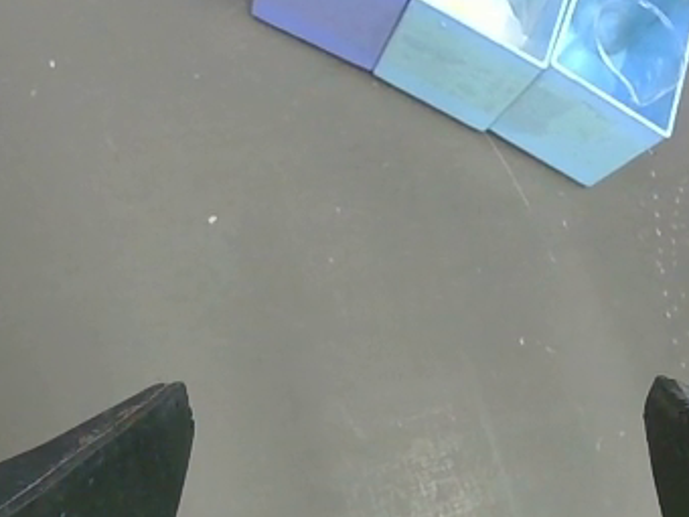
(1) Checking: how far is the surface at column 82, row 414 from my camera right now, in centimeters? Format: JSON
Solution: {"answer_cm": 34.2}
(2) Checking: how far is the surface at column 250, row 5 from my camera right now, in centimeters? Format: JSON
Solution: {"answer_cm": 43.8}
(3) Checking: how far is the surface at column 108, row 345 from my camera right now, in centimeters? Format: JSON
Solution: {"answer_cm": 35.5}
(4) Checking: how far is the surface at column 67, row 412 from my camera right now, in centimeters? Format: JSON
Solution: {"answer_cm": 34.1}
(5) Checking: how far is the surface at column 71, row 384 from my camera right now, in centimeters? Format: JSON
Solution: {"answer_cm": 34.6}
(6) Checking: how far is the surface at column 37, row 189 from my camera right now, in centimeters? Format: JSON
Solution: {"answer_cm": 37.2}
